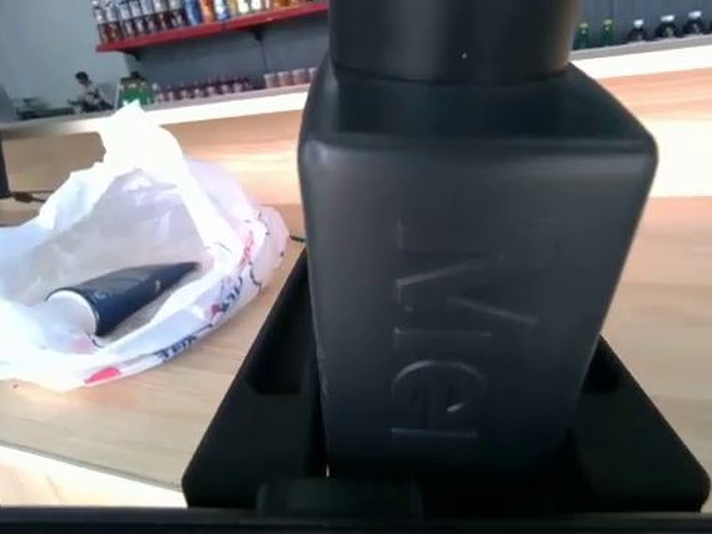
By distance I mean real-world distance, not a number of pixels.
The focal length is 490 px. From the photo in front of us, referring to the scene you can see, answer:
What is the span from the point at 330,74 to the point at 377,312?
0.031 meters

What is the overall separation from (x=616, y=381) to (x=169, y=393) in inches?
15.20

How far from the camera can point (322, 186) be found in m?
0.052

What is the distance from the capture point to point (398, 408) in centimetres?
7.0

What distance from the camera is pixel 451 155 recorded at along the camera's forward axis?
0.162ft

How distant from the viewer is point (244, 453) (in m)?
0.072

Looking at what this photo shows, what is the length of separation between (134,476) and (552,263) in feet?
1.139

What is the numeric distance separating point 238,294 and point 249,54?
2209 millimetres

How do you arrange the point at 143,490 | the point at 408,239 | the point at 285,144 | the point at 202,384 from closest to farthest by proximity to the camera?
1. the point at 408,239
2. the point at 143,490
3. the point at 202,384
4. the point at 285,144

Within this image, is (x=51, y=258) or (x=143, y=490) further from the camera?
(x=51, y=258)

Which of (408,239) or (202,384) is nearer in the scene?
(408,239)

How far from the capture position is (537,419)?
69mm

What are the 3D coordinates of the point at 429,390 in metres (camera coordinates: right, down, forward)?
(0.010, 0.017, 0.068)

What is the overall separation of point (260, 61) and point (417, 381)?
8.400ft

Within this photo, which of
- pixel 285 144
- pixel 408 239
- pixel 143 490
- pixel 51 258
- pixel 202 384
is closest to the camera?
pixel 408 239

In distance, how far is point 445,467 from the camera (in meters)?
0.076

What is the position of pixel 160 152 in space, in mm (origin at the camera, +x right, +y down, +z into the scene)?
(-182, -109, 469)

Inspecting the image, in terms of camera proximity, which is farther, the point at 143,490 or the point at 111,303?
the point at 111,303

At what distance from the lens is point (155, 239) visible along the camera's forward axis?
2.095 feet

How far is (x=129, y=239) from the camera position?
62.3 cm

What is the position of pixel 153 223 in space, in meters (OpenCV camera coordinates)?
(-0.255, -0.056, 0.631)

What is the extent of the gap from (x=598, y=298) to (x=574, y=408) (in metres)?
0.021

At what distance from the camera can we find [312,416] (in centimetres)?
7.7
